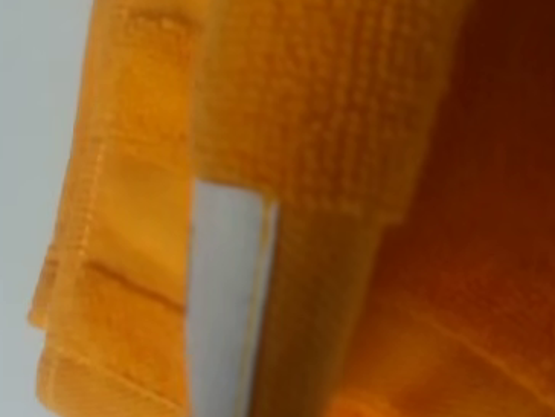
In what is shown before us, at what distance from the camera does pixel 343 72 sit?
0.300ft

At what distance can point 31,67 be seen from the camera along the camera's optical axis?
21.3 cm

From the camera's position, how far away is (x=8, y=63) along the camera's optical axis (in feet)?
0.711

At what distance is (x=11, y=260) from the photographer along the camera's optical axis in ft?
0.709

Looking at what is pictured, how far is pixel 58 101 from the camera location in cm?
20.9

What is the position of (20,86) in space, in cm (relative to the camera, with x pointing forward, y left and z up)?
(21.5, 6.0, 2.9)

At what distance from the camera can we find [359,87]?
92 mm

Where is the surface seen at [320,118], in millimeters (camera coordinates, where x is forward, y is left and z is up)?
(92, -4, 9)

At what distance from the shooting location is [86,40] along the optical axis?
0.652 ft

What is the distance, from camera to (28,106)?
21.3cm

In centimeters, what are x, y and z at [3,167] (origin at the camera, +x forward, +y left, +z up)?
(21.7, 6.5, 1.0)

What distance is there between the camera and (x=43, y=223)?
0.211 m
